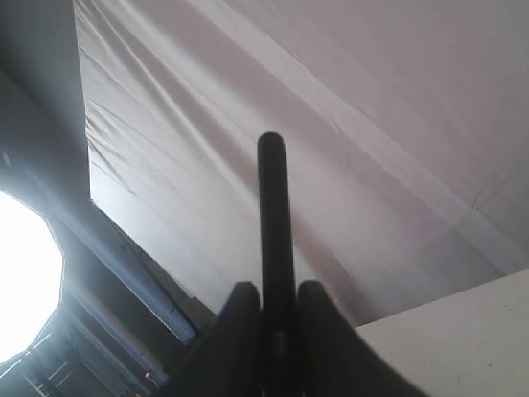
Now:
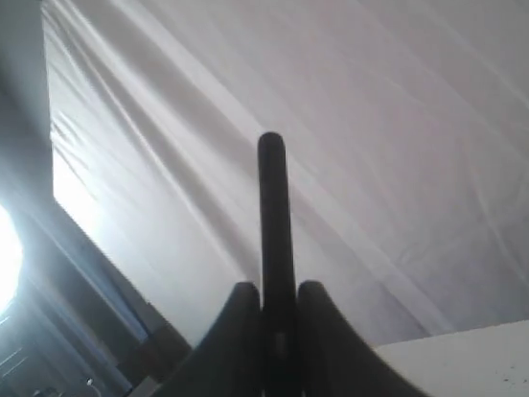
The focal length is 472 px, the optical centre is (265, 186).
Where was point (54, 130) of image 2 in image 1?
[88, 126]
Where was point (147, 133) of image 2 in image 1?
[185, 108]
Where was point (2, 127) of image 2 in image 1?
[33, 136]
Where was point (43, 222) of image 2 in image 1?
[79, 230]
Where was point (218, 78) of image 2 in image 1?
[262, 26]
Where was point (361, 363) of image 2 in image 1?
on the gripper
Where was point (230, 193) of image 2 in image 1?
hidden
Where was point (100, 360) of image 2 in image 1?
[144, 363]
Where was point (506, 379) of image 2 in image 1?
out of view
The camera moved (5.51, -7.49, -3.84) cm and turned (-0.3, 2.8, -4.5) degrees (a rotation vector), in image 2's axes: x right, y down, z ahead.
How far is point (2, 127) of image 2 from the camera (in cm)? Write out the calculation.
Same point in image 1: (33, 136)
Lens distortion: small
Without the rotation = (33, 136) rotated by (0.3, -2.8, 4.5) degrees = (8, 113)
Disparity in y = 113 − 127 = -14 px
Pixels from centre = 113 − 186 = -73 px
Depth = (focal length × move down − pixels from centre × move ahead) ÷ disparity = (472 × (-7.49) − (-73) × (-3.84)) ÷ (-14) = (-3535.28 − 280.32) ÷ (-14) = -3815.6 ÷ (-14) = 272.5 cm
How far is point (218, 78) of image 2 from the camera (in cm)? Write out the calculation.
Same point in image 1: (262, 26)
Lens distortion: small
Without the rotation = (262, 26) rotated by (0.3, -2.8, 4.5) degrees = (252, 22)
Disparity in y = 22 − 78 = -56 px
Pixels from centre = 22 − 186 = -164 px
Depth = (focal length × move down − pixels from centre × move ahead) ÷ disparity = (472 × (-7.49) − (-164) × (-3.84)) ÷ (-56) = (-3535.28 − 629.76) ÷ (-56) = -4165.04 ÷ (-56) = 74.4 cm
